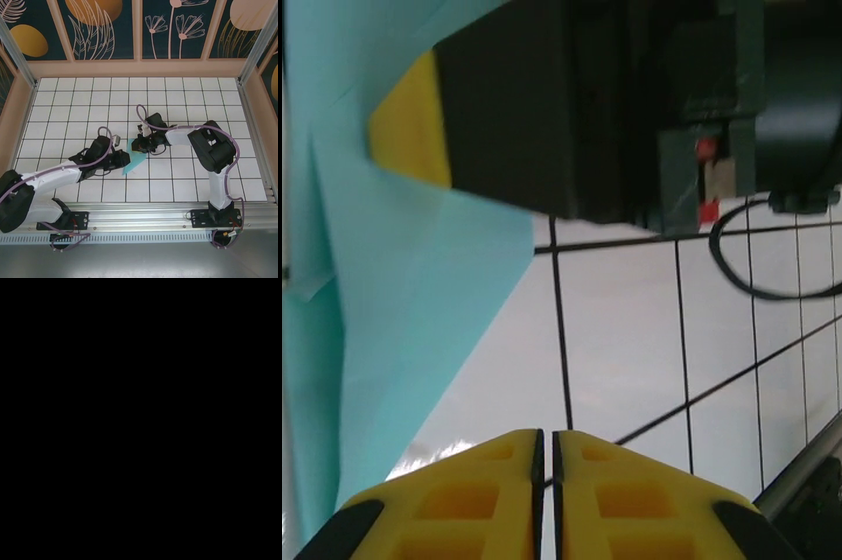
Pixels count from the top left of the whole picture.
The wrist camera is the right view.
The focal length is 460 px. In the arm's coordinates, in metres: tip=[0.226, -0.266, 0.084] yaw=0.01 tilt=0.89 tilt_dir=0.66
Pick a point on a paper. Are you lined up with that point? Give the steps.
Paper: pixel (406, 293)
Spot straight below the gripper: (380, 393)
Offset right in the picture ≈ 0.008 m
Offset up in the picture ≈ 0.032 m
Picture right, in the arm's axes = (cos(yaw), sin(yaw)) = (cos(0.01), sin(0.01)) = (1.000, 0.010)
Picture up, in the arm's axes = (-sin(yaw), cos(yaw)) = (-0.010, 1.000)
Move = offset right * picture right + offset up * picture up = 0.008 * (1.000, 0.010) + 0.032 * (-0.010, 1.000) = (0.008, 0.032) m
New position = tip + move = (0.226, -0.266) + (0.008, 0.032) = (0.234, -0.234) m
Length of the move = sqrt(0.008^2 + 0.032^2) = 0.033 m
Lined up (within 0.02 m)? 0.033 >= 0.02, so no
